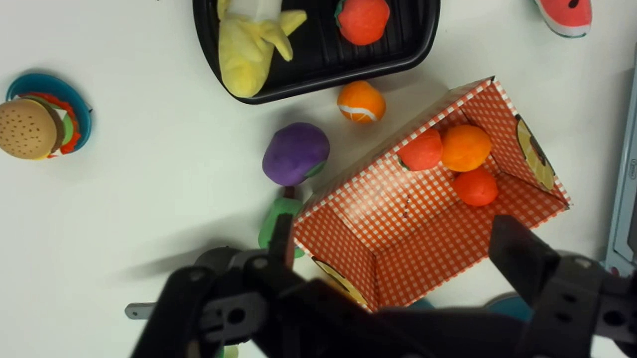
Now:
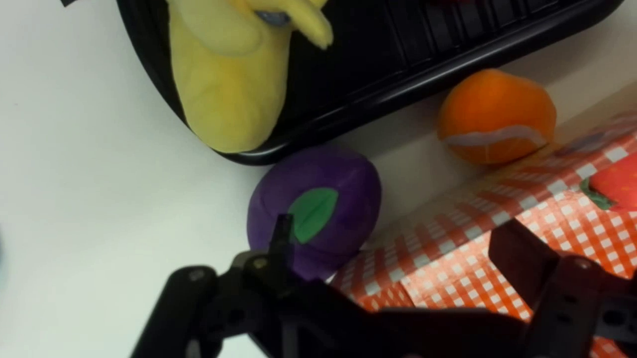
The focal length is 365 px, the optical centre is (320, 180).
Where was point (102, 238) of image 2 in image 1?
[155, 128]
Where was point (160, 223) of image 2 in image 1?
[189, 125]
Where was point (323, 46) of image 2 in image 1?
[288, 60]
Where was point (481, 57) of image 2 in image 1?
[361, 73]
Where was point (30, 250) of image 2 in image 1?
[112, 128]
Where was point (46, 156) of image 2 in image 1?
[131, 78]
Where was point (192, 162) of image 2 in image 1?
[213, 95]
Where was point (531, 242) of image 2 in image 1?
on the gripper
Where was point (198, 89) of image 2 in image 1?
[231, 68]
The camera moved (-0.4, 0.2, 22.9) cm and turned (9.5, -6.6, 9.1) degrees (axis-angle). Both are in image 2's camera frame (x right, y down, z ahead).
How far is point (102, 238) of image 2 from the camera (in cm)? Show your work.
Match in image 1: (155, 128)
Lens distortion: small
Corrected for the turn = (155, 128) rotated by (-9.5, 6.6, -9.1) degrees = (203, 212)
Disparity in x = 203 - 102 = 101 px
Pixels from centre = 203 - 320 = -117 px
Depth = (focal length * move right - pixels from centre * move ahead) / disparity = (365 * (-0.4) - (-117) * 22.9) / 101 = (-146 - (-2679.3)) / 101 = 2533.3 / 101 = 25.1 cm
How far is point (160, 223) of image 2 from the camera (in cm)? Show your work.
Match in image 1: (189, 125)
Lens distortion: small
Corrected for the turn = (189, 125) rotated by (-9.5, 6.6, -9.1) degrees = (233, 204)
Disparity in x = 233 - 160 = 73 px
Pixels from centre = 233 - 320 = -87 px
Depth = (focal length * move right - pixels from centre * move ahead) / disparity = (365 * (-0.4) - (-87) * 22.9) / 73 = (-146 - (-1992.3)) / 73 = 1846.3 / 73 = 25.3 cm
